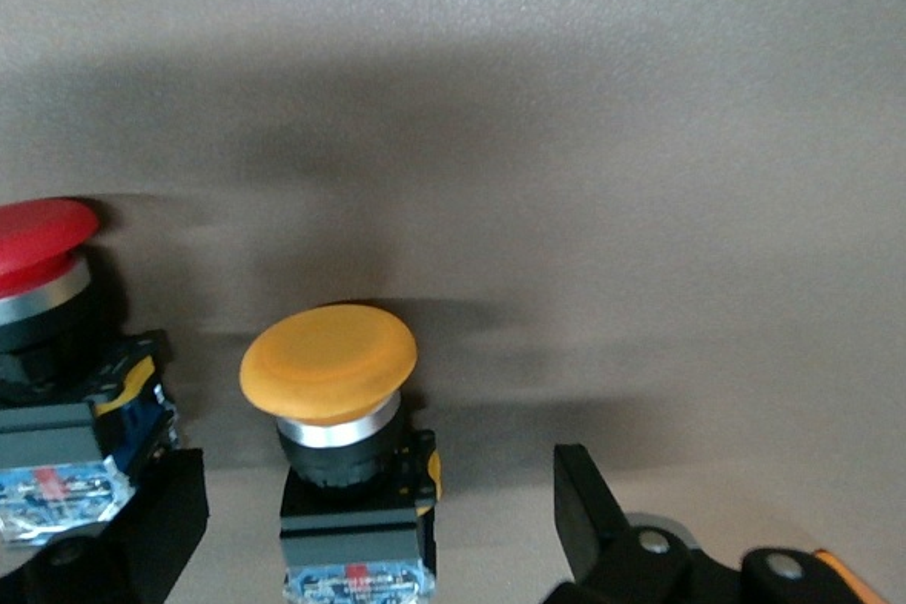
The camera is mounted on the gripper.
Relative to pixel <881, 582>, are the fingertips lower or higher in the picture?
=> higher
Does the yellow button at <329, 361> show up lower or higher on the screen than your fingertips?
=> higher
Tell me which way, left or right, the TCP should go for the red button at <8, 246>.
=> left
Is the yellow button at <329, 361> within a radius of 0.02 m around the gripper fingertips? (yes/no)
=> no
